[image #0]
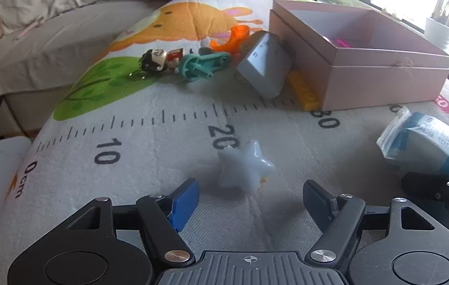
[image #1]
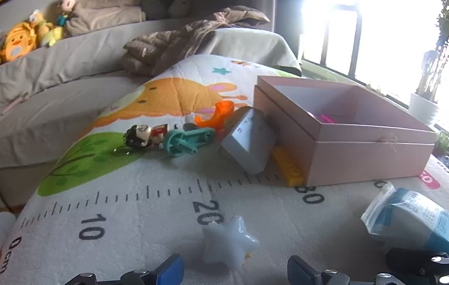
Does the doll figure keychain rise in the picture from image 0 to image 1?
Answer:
no
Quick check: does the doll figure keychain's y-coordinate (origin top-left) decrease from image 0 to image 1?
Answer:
no
